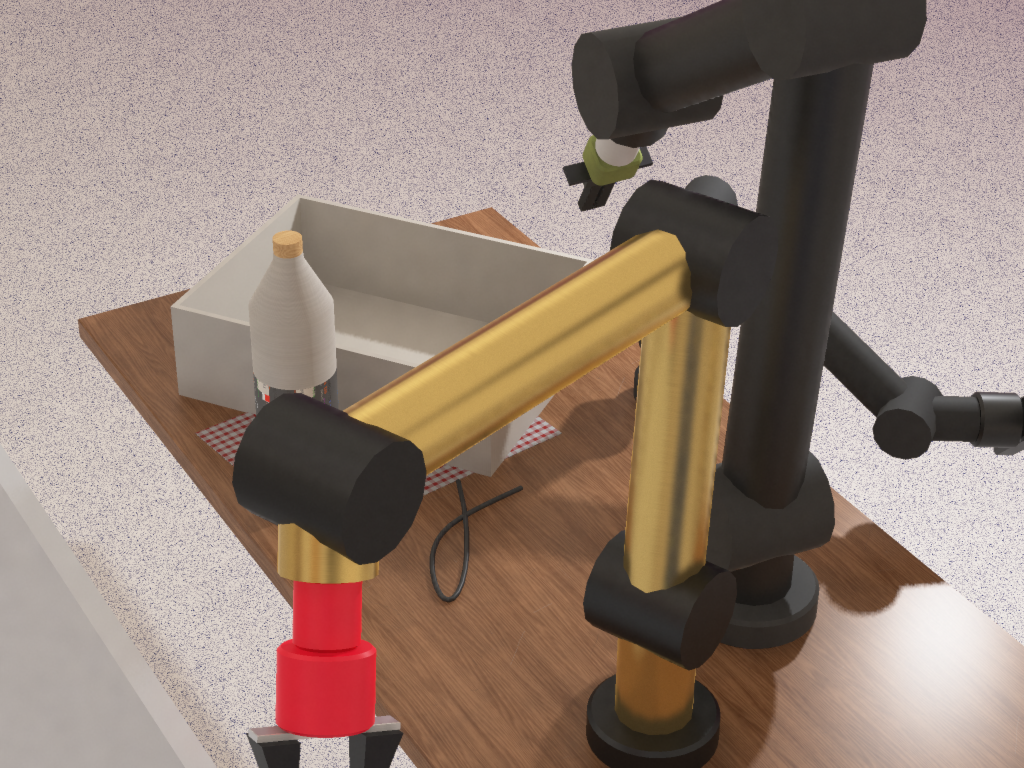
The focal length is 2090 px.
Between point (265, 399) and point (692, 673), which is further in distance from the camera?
point (265, 399)

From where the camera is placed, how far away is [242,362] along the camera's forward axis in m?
2.373

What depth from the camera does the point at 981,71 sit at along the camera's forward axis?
4808 mm

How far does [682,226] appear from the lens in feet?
5.419

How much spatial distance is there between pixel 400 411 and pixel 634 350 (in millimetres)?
1052

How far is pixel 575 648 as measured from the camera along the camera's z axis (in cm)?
206.3

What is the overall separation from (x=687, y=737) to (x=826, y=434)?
1714 mm

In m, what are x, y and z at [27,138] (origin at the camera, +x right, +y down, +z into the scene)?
(-1.041, -0.527, 4.483)

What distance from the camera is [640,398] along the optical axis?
1750 mm

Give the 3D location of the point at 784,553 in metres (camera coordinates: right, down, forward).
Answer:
(0.265, 0.165, 2.031)

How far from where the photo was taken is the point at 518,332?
1.566m

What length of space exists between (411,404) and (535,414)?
0.895 m

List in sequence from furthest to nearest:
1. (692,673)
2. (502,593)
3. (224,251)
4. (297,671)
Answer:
(224,251)
(502,593)
(692,673)
(297,671)

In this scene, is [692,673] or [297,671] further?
[692,673]

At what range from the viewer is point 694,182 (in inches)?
90.72

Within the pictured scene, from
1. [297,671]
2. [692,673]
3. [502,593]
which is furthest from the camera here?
[502,593]

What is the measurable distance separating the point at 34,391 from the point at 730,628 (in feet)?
6.332

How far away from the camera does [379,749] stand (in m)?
1.524

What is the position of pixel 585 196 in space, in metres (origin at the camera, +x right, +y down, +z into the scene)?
(0.079, -0.201, 2.235)

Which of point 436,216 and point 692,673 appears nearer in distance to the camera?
point 692,673

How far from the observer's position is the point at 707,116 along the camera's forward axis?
202.4cm

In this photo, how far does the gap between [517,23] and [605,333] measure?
11.549ft

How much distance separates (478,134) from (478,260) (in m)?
2.020
